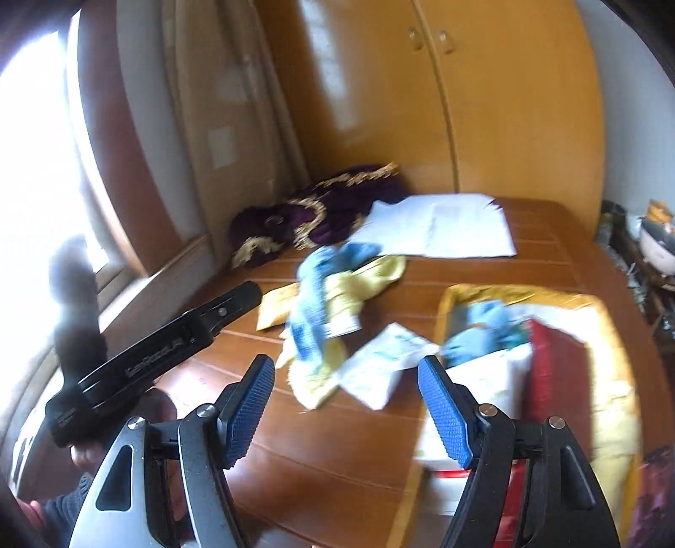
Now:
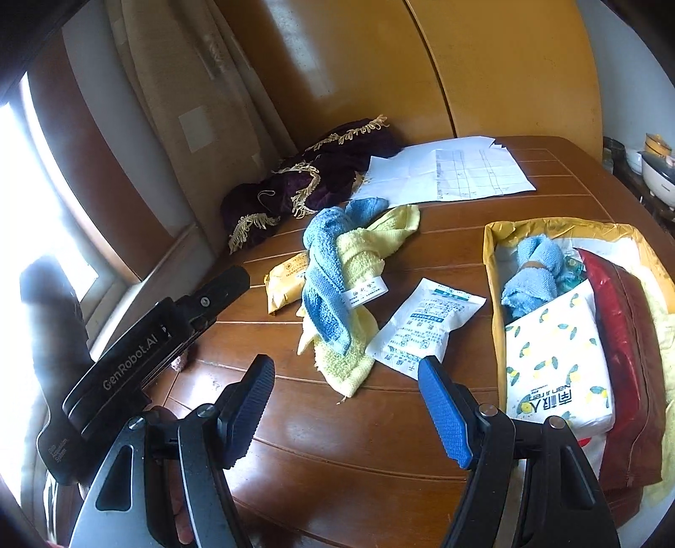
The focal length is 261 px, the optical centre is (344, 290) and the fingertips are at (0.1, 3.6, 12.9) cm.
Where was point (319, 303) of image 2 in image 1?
[302, 329]
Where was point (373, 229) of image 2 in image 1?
[360, 273]
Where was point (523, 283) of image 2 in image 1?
[465, 340]
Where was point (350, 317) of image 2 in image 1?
[325, 345]
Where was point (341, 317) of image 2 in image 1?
[317, 343]
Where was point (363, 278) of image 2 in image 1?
[342, 315]
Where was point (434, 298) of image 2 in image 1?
[395, 341]
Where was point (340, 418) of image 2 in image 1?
[303, 425]
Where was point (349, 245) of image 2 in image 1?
[335, 285]
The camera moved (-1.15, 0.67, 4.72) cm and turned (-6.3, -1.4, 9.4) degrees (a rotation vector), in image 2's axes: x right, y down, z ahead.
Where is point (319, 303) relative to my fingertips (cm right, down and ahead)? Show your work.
Same point in image 1: (302, 329)
Lens distortion: small
Corrected for the turn = (302, 329) rotated by (6.3, 1.4, -9.4) degrees = (313, 306)
Parallax in x = 313 - 319 = -6 px, too small to triangulate
Depth: about 22.6 cm
Right of the camera = (x - centre x) * depth / focal length = (319 - 344) * 22.6 / 261 = -2.2 cm
Down from the camera = (y - centre y) * depth / focal length = (303 - 290) * 22.6 / 261 = 1.1 cm
From the fingertips = (right, down, depth) - fingertips = (-2.2, 1.1, 22.6) - (0.1, 3.6, 12.9) = (-2.3, -2.5, 9.7) cm
Between the fingers? no
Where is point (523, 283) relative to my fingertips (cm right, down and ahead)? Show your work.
Same point in image 1: (465, 340)
Lens distortion: too large to triangulate
Depth: about 13.5 cm
Right of the camera: about 11.2 cm
Down from the camera: about -0.5 cm
From the fingertips = (right, down, depth) - fingertips = (11.2, -0.5, 13.5) - (0.1, 3.6, 12.9) = (11.1, -4.1, 0.6) cm
Between the fingers? no
